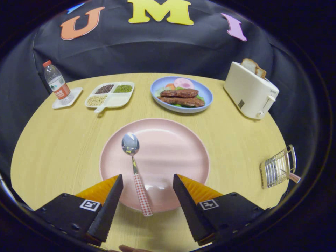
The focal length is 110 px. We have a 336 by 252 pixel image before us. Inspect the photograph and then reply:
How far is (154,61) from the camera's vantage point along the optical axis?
553mm

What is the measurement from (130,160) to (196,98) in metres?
0.260

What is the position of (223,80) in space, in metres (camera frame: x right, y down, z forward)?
(0.417, -0.376, 0.683)

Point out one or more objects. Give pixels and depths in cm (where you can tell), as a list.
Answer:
- small white coaster (72, 96): 31.1 cm
- white toaster (249, 91)
- pink plate (175, 147): 23.1 cm
- wire cutlery holder (278, 168)
- water bottle (57, 83)
- white divided tray (119, 101): 31.3 cm

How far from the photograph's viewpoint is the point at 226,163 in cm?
21.8

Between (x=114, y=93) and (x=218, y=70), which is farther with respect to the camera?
(x=218, y=70)

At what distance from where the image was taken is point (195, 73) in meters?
0.638

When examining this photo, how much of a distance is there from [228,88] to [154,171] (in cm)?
46.0

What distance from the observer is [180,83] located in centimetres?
40.7

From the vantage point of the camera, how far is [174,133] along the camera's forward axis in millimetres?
254

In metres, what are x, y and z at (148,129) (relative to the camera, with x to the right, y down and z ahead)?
(-0.044, 0.009, 0.253)

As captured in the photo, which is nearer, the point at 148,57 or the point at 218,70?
the point at 148,57

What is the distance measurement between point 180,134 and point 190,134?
0.87 inches

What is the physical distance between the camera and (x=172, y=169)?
7.71 inches

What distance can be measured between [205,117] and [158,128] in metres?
0.149

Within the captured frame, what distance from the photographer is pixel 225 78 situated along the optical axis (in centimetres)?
67.4

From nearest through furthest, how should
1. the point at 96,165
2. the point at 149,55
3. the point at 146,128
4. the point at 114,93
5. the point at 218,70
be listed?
the point at 96,165 < the point at 146,128 < the point at 114,93 < the point at 149,55 < the point at 218,70

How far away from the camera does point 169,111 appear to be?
0.316 metres
